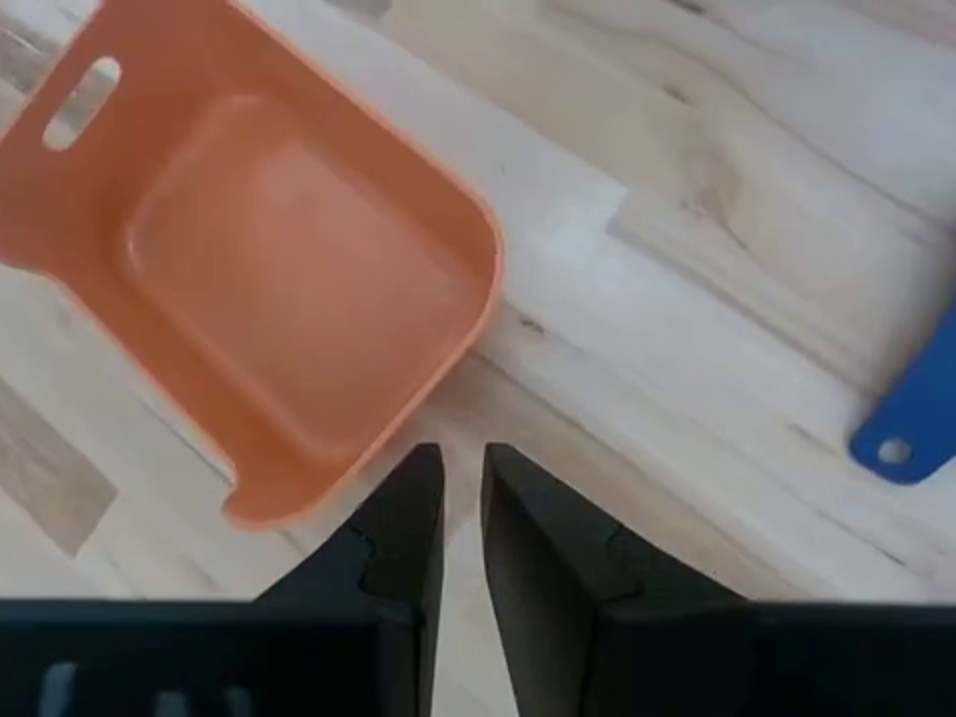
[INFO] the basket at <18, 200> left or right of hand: left
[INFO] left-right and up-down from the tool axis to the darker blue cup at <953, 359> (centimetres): right 19.2, down 2.6
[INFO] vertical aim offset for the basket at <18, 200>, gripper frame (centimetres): up 2.4
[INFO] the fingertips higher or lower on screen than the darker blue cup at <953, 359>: lower
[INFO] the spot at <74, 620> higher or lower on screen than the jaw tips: lower
